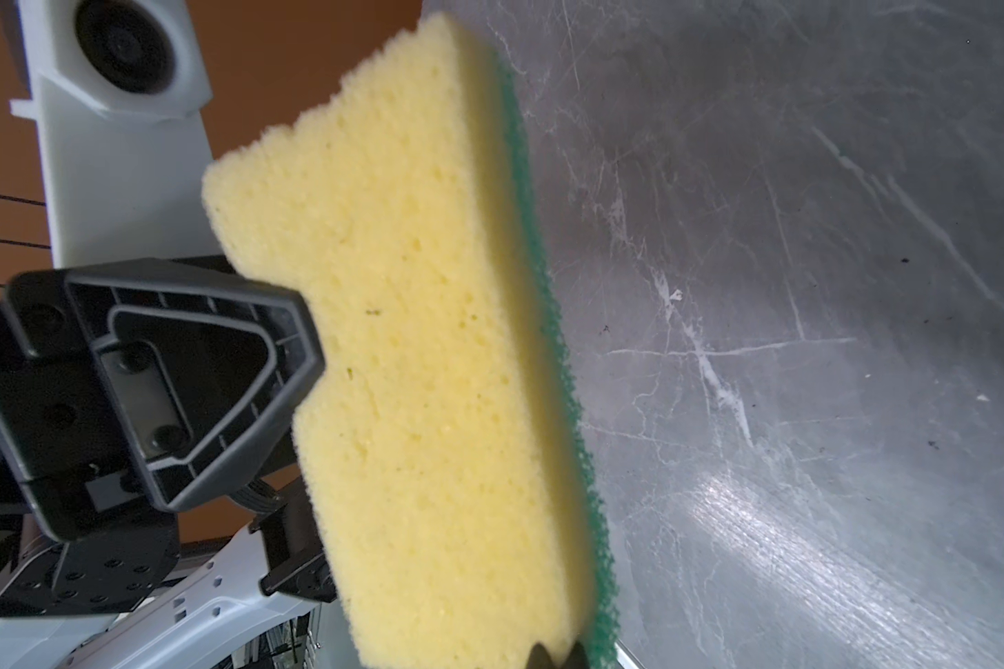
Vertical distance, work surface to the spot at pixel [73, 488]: 23.6 cm
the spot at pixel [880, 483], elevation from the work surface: 0.0 cm
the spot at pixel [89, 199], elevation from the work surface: 23.2 cm
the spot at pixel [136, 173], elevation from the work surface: 22.1 cm
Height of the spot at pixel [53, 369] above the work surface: 23.9 cm
